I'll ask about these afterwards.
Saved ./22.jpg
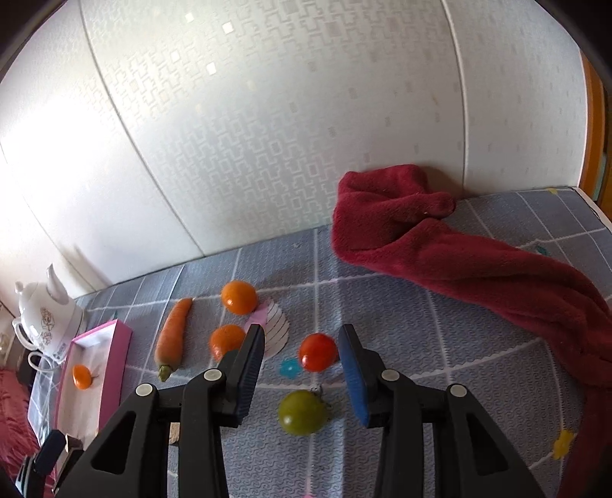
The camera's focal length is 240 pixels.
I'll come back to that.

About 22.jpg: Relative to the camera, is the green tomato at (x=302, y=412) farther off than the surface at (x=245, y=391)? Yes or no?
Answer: Yes
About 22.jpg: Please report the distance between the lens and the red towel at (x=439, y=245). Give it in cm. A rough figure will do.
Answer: I'd say 16 centimetres.
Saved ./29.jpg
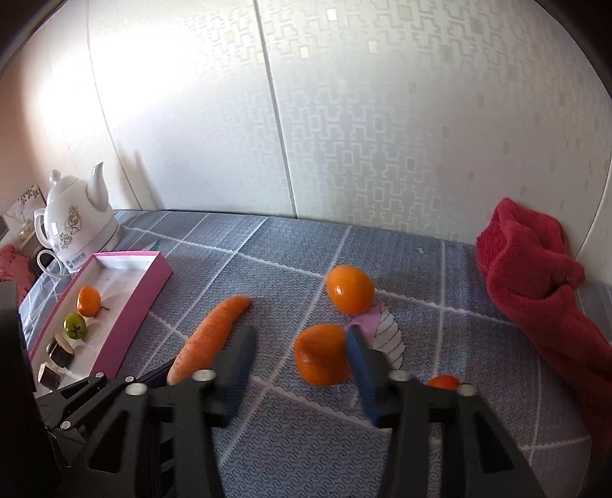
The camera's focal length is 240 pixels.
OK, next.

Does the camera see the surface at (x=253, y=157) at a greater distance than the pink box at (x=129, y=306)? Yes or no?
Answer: Yes
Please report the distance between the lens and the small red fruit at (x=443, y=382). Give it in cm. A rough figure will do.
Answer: 10 centimetres.
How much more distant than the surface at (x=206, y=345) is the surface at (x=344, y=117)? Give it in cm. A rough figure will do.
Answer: 3 centimetres, approximately.
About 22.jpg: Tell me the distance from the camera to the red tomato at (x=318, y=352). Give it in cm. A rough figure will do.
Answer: Roughly 16 centimetres.
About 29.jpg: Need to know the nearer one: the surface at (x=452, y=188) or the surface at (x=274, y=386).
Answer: The surface at (x=274, y=386), it seems.
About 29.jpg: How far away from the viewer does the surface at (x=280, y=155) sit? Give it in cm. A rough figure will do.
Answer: About 24 centimetres from the camera.
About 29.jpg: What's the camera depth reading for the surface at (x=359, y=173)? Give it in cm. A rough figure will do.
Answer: Roughly 22 centimetres.
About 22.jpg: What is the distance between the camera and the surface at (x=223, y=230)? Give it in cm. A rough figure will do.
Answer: About 31 centimetres from the camera.
